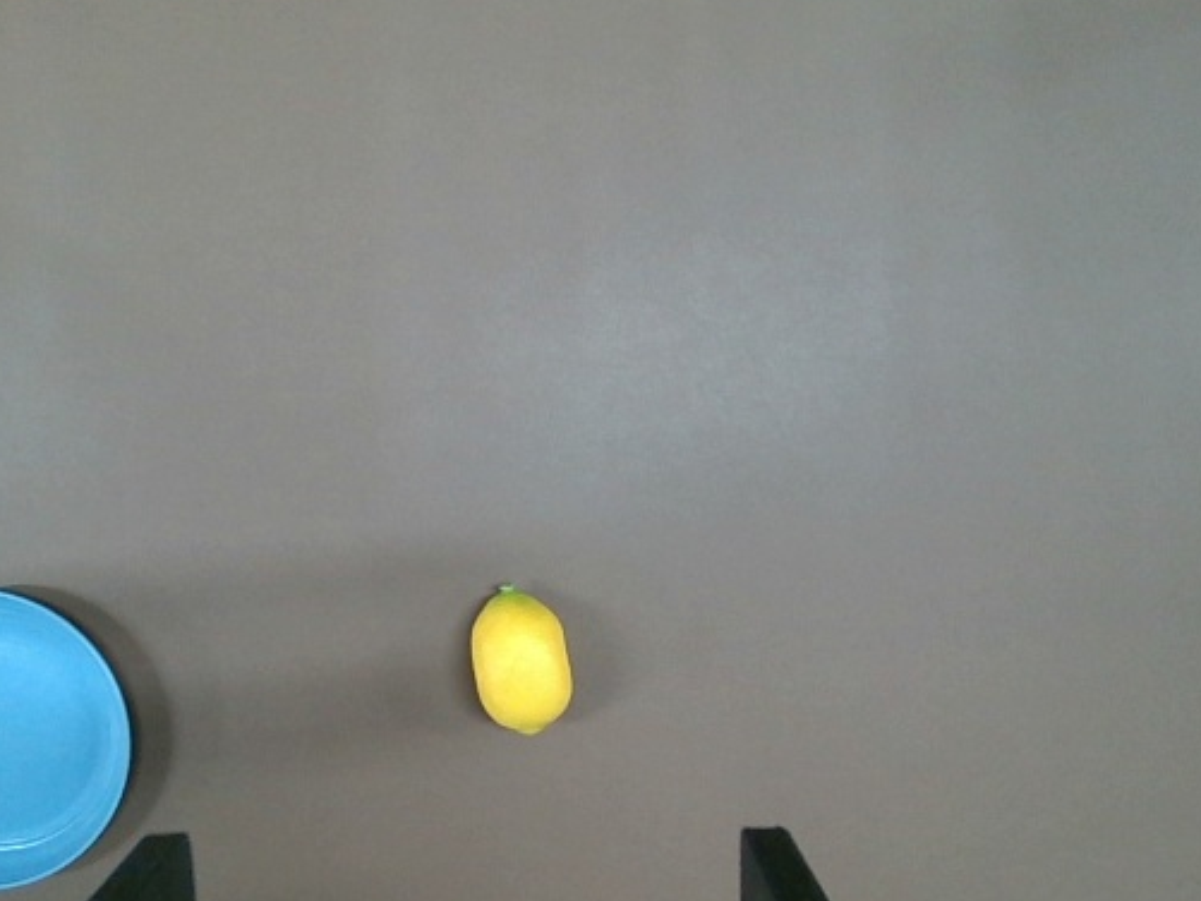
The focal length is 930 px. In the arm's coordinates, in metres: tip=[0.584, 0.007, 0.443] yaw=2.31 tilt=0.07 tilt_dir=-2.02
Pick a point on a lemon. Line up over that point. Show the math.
Lemon: pixel (521, 669)
Going straight down, the gripper lands at: (525, 558)
Offset right in the picture ≈ -0.001 m
Offset up in the picture ≈ -0.060 m
Picture right, in the arm's axes = (cos(yaw), sin(yaw)) = (cos(2.31), sin(2.31)) = (-0.674, 0.739)
Picture up, in the arm's axes = (-sin(yaw), cos(yaw)) = (-0.739, -0.674)
Move = offset right × picture right + offset up × picture up = -0.001 × (-0.674, 0.739) + (-0.060) × (-0.739, -0.674) = (0.045, 0.040) m
New position = tip + move = (0.584, 0.007) + (0.045, 0.040) = (0.629, 0.047) m
Length of the move = √(0.045² + 0.040²) = 0.060 m
Lined up to begin with (within 0.02 m)? 0.060 ≥ 0.02, so no
